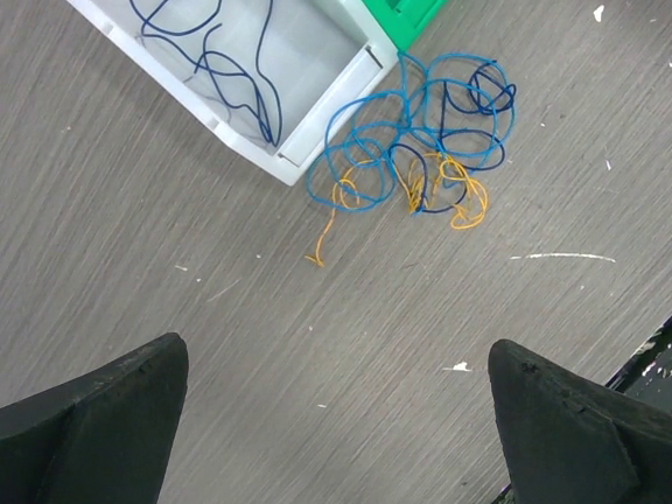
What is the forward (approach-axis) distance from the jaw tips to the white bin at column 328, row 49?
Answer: Around 0.294 metres.
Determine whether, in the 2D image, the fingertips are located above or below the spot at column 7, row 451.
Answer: Above.
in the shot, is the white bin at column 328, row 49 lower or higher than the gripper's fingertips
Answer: Higher.
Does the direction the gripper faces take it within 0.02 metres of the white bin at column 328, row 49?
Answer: No.
